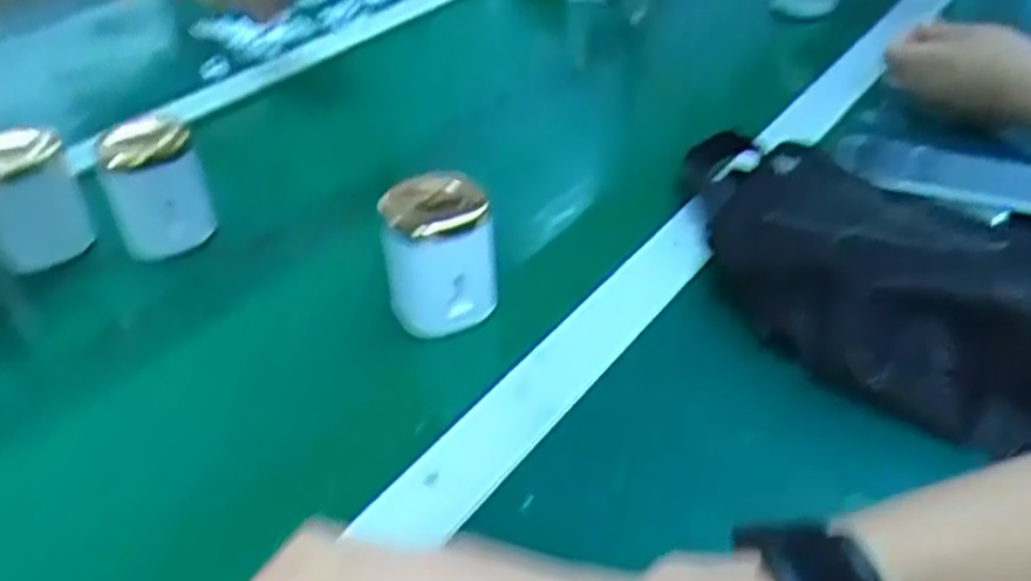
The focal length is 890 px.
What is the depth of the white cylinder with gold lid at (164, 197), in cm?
58.2
